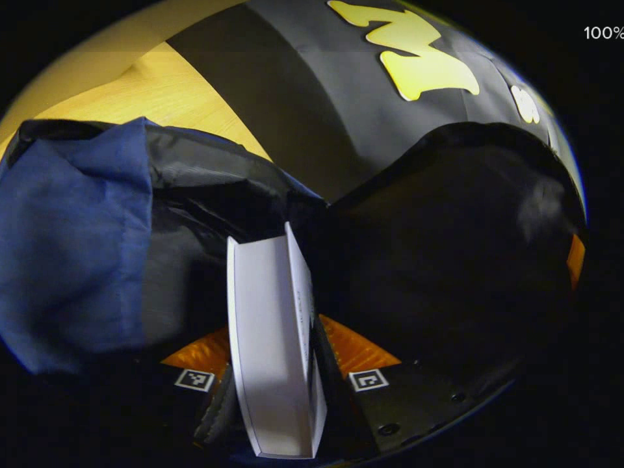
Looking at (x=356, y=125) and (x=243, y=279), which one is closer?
(x=243, y=279)

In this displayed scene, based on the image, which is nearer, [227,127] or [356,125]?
[227,127]

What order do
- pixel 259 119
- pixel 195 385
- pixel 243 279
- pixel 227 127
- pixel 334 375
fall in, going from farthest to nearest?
pixel 259 119
pixel 227 127
pixel 243 279
pixel 334 375
pixel 195 385

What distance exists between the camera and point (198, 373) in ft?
0.19

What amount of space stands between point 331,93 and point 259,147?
0.663ft

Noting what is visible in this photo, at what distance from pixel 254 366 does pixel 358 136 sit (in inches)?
18.70

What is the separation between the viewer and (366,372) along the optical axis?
0.07 m

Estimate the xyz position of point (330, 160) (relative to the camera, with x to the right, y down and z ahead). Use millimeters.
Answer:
(46, -190, 448)

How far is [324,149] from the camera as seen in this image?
431 mm

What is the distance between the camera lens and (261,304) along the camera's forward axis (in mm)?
96

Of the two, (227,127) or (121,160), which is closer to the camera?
(121,160)

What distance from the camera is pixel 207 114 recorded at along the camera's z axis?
0.24m

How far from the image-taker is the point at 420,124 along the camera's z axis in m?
0.38

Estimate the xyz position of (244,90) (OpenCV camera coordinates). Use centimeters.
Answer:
(-11.9, -31.9, 29.8)

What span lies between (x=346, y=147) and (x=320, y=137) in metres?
0.06

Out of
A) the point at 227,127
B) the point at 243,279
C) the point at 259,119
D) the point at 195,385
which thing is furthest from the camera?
the point at 259,119

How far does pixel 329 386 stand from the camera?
66 mm

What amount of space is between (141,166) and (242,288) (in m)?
0.09

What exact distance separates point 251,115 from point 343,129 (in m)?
0.20

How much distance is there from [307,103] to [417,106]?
254 millimetres

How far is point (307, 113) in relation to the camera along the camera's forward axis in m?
0.37

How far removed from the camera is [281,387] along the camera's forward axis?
0.07 meters

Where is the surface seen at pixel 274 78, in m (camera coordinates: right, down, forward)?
(-0.058, -0.341, 0.291)
